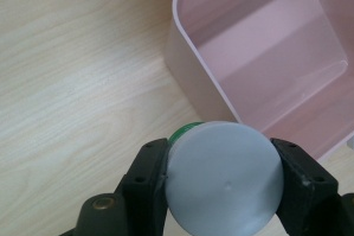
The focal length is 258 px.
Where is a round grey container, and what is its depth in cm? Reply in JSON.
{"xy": [224, 173], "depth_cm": 8.4}
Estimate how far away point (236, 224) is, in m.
0.09
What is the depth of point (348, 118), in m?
0.22
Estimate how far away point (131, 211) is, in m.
0.07
